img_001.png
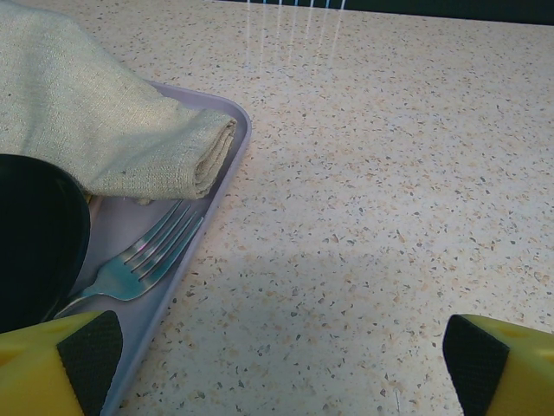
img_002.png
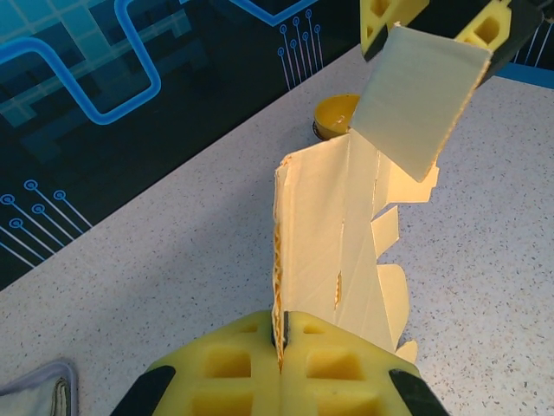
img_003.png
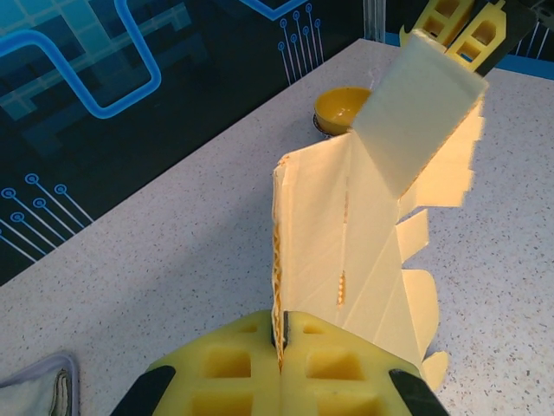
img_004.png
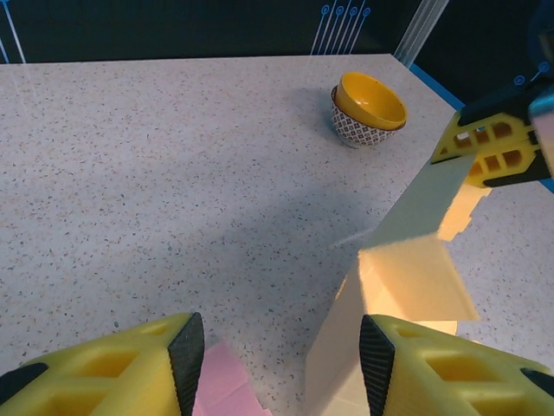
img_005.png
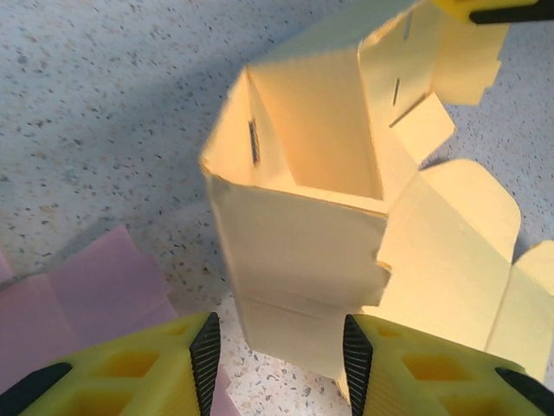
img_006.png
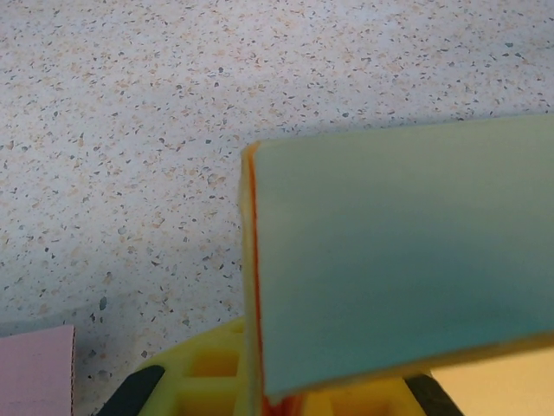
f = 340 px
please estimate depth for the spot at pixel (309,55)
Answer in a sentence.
The distance between the lens and the spot at pixel (309,55) is 7.9 inches.

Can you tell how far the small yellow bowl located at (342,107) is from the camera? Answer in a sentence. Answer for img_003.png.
The distance between the lens and the small yellow bowl located at (342,107) is 22.4 inches.

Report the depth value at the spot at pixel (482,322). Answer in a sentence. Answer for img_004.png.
The z-distance from the camera to the spot at pixel (482,322) is 14.8 inches.

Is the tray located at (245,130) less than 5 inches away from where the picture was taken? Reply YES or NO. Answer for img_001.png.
NO.

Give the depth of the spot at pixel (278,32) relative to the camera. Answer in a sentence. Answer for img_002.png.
The z-distance from the camera to the spot at pixel (278,32) is 26.7 inches.

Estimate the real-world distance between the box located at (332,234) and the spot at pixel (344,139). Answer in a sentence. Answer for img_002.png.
The estimated distance from the spot at pixel (344,139) to the box located at (332,234) is 1.4 inches.

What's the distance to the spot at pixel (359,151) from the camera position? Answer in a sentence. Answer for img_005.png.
Relative to the camera, the spot at pixel (359,151) sits at a depth of 3.8 inches.

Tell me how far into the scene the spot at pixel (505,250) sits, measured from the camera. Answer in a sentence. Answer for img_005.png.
The photo places the spot at pixel (505,250) at a depth of 10.0 inches.

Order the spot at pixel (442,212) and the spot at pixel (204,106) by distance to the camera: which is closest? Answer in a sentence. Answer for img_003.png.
In the comparison between the spot at pixel (442,212) and the spot at pixel (204,106), the closer to the camera is the spot at pixel (442,212).

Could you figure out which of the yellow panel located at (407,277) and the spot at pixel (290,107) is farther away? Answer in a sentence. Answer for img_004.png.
Of the yellow panel located at (407,277) and the spot at pixel (290,107), the one farther from the camera is the spot at pixel (290,107).

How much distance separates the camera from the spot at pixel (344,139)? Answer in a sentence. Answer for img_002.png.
From where the picture was taken, the spot at pixel (344,139) is about 4.8 inches away.

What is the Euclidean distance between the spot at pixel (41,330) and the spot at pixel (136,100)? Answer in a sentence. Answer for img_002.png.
The direct distance between the spot at pixel (41,330) and the spot at pixel (136,100) works out to 15.0 inches.

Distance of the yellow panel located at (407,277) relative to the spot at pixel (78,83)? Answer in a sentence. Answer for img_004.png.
The estimated distance from the yellow panel located at (407,277) to the spot at pixel (78,83) is 19.6 inches.

